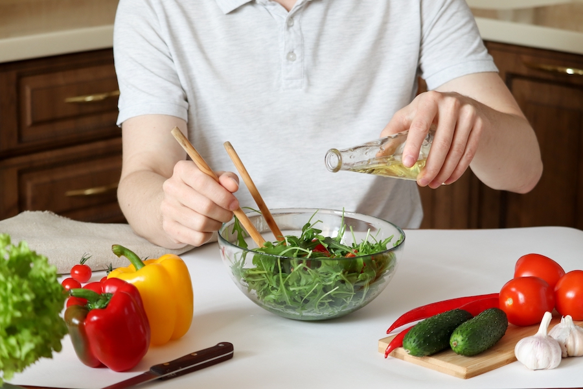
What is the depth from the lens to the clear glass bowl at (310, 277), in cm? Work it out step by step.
Edges: (218, 243), (404, 243)
True size parallel to the image plane: about 21.0 cm
Size in pixels = 404 - 218 = 186 px
Focal length: about 1380 px
Depth = focal length * true size / size in pixels = 1380 * 21.0 / 186 = 155.8 cm
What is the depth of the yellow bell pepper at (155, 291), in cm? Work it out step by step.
Edges: (115, 244), (178, 339)
True size parallel to the image plane: about 12.7 cm
Size in pixels = sqrt((178 - 115)^2 + (339 - 244)^2) = 114 px
Depth = focal length * true size / size in pixels = 1380 * 12.7 / 114 = 153.7 cm
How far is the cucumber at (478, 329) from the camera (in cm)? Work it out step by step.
Edges: (451, 348), (506, 315)
True size parallel to the image plane: about 6.9 cm
Size in pixels = sqrt((506 - 451)^2 + (348 - 315)^2) = 64 px
Depth = focal length * true size / size in pixels = 1380 * 6.9 / 64 = 148.8 cm
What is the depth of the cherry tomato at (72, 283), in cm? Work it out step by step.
Edges: (62, 285), (79, 281)
True size parallel to the image plane: about 2.1 cm
Size in pixels = sqrt((79 - 62)^2 + (285 - 281)^2) = 17 px
Depth = focal length * true size / size in pixels = 1380 * 2.1 / 17 = 170.5 cm
